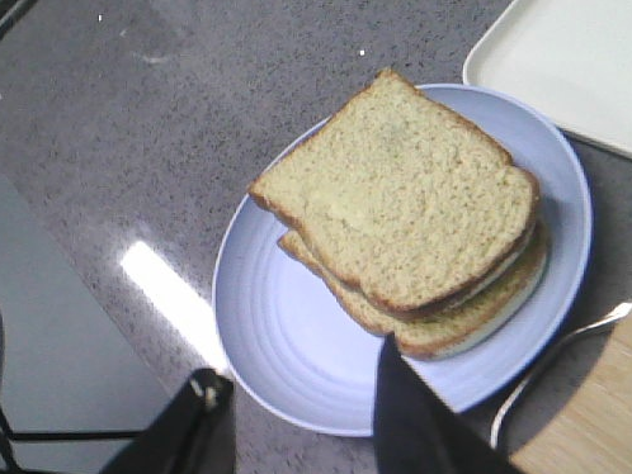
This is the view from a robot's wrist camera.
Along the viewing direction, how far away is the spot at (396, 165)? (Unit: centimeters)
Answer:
33.9 cm.
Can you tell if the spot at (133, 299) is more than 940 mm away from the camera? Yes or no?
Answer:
No.
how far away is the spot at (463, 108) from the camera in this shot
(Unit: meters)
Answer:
0.382 m.
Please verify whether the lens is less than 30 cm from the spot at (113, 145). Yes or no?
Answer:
No.
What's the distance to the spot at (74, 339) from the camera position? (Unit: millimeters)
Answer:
1700 mm.
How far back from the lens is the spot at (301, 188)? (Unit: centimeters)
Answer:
35.4 cm.
